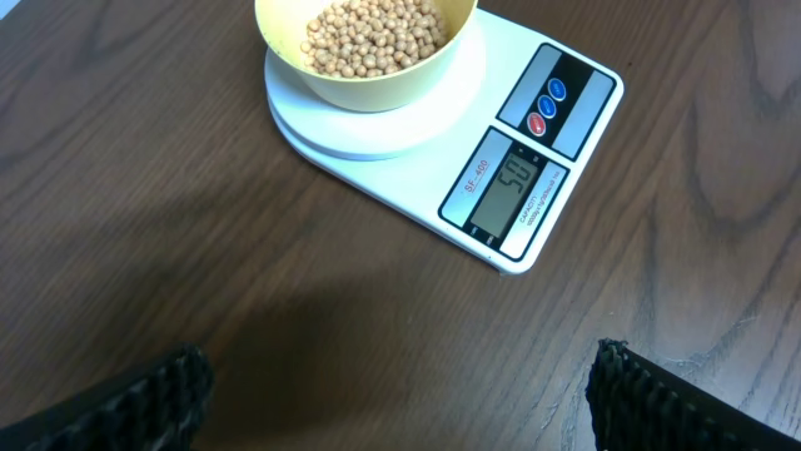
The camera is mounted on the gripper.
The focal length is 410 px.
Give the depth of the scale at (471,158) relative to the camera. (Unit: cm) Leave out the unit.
24.7
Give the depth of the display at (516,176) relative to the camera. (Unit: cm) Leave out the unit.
24.3
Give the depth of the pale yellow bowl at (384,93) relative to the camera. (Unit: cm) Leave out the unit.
21.4
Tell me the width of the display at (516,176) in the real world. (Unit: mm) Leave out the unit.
20
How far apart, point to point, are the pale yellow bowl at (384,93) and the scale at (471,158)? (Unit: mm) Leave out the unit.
67
